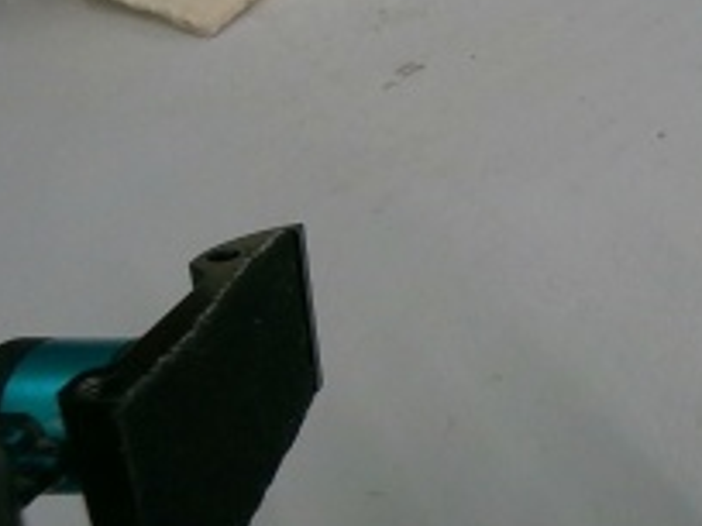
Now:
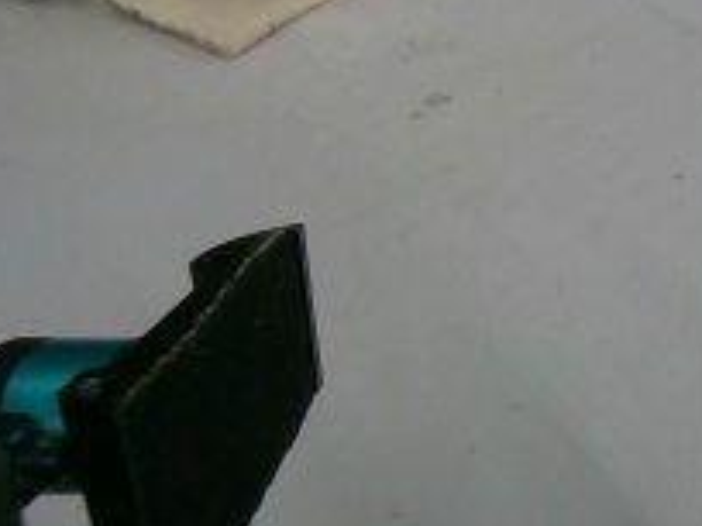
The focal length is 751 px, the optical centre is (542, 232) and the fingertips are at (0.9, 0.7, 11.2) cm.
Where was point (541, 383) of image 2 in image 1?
[523, 351]
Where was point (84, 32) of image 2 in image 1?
[45, 16]
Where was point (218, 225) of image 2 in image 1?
[191, 208]
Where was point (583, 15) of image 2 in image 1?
out of view
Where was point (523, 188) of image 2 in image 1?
[500, 154]
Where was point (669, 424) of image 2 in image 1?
[656, 387]
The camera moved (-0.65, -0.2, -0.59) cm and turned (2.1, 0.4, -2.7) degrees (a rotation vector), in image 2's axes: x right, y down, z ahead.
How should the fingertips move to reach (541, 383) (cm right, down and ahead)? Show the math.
In image 1: (523, 351)
Lens distortion: small
Corrected for the turn = (523, 351) rotated by (-2.1, -0.4, 2.7) degrees = (511, 378)
Shift in x = 511 − 541 = -30 px
Pixels from centre = 511 − 542 = -31 px
Depth = (focal length × move right − pixels from centre × move ahead) / shift = (751 × (-0.65) − (-31) × (-0.59)) / (-30) = (-488.15 − 18.29) / (-30) = -506.44 / (-30) = 16.9 cm
Right of the camera = (x − centre x) × depth / focal length = (541 − 542) × 16.9 / 751 = 0.0 cm
Down from the camera = (y − centre y) × depth / focal length = (383 − 232) × 16.9 / 751 = 3.4 cm
Offset = (right, down, depth) − fingertips = (0.0, 3.4, 16.9) − (0.9, 0.7, 11.2) = (-0.9, 2.7, 5.7) cm
Between the fingers? no
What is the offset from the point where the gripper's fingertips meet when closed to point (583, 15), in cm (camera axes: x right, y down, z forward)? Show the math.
In image 1: out of view, so can't triangulate
Estimated depth ≈ 28.6 cm
Right of the camera = (x − centre x) × depth / focal length = (583 − 542) × 28.6 / 751 = 1.6 cm
Down from the camera = (y − centre y) × depth / focal length = (15 − 232) × 28.6 / 751 = -8.3 cm
Offset = (right, down, depth) − fingertips = (1.6, -8.3, 28.6) − (0.9, 0.7, 11.2) = (0.7, -9.0, 17.4) cm
Between the fingers? no
